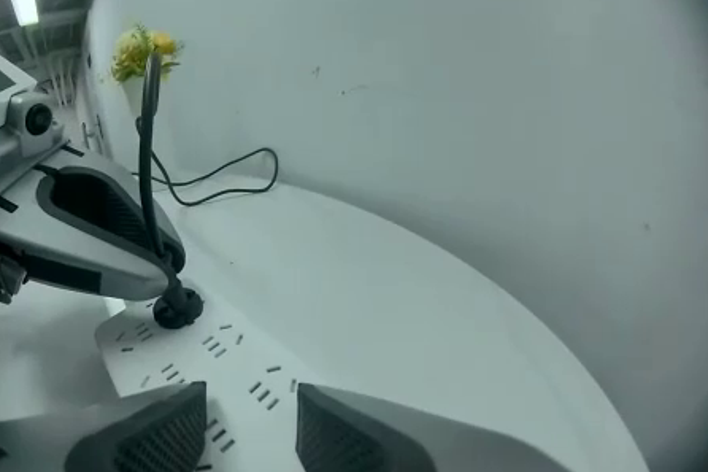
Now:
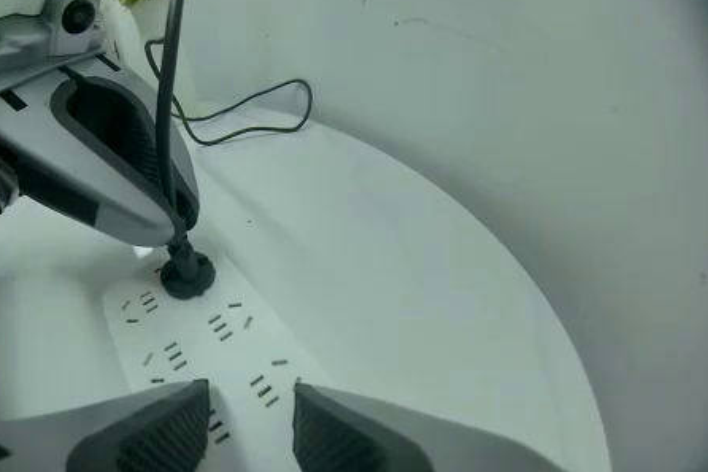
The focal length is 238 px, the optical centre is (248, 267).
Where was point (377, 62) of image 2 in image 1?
[331, 126]
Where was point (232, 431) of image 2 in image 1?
[233, 436]
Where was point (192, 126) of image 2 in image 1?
[177, 190]
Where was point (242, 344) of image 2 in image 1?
[236, 357]
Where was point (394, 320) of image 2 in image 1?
[373, 331]
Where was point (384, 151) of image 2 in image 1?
[345, 201]
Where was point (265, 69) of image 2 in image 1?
[237, 140]
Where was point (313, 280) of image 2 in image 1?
[294, 306]
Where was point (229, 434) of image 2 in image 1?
[233, 440]
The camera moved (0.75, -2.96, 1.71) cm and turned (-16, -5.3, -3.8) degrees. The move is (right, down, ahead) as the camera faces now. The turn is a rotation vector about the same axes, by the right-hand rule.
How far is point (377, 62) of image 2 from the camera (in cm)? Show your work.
In image 1: (331, 126)
Lens distortion: too large to triangulate
Depth ≈ 25.6 cm
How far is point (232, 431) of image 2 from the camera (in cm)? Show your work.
In image 1: (233, 436)
Lens distortion: too large to triangulate
Depth ≈ 10.4 cm
